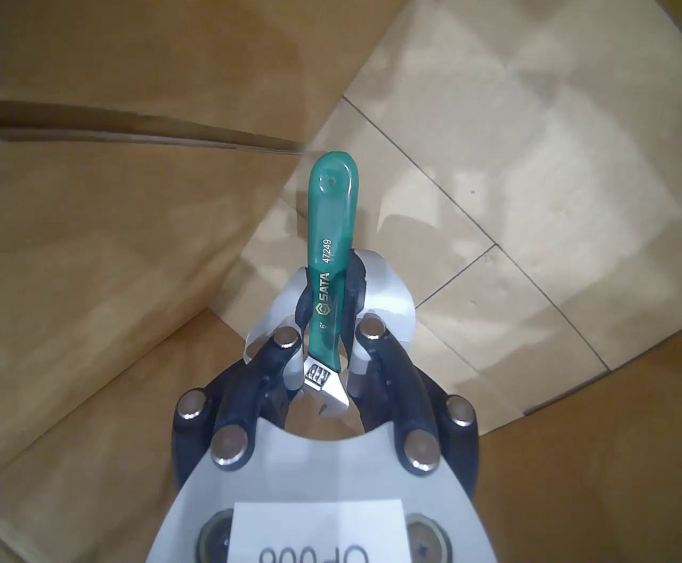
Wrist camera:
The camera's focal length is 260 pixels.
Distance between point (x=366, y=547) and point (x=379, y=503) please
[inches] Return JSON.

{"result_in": 0.4}

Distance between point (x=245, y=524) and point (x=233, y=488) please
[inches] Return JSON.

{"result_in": 0.4}

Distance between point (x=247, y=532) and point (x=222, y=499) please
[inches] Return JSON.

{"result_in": 0.4}

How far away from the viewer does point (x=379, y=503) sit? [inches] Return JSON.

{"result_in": 2.6}

